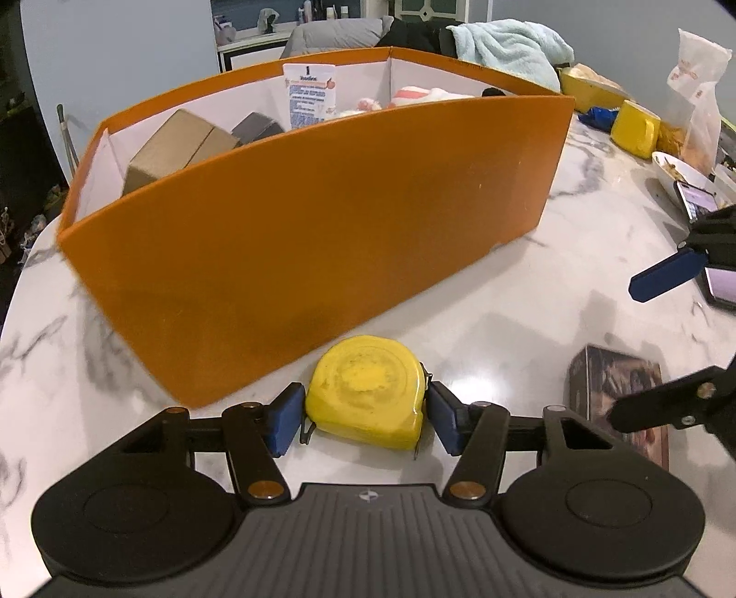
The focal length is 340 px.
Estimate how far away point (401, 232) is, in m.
0.152
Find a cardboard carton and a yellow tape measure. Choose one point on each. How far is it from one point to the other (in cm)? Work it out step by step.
Cardboard carton: pixel (180, 147), depth ≈ 13.1 cm
Yellow tape measure: pixel (368, 391), depth ≈ 12.9 cm
Difference in the image plane ≈ 13.9 cm
Depth difference = 13.1 - 12.9 = 0.2 cm
Straight-line distance = √(difference in the image plane² + depth difference²) = √(13.9² + 0.2²) = 13.9 cm
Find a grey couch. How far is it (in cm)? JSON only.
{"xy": [340, 32], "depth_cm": 61.8}
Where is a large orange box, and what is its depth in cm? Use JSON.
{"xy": [321, 221], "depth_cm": 12.2}
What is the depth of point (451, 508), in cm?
5.5
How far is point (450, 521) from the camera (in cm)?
5.1
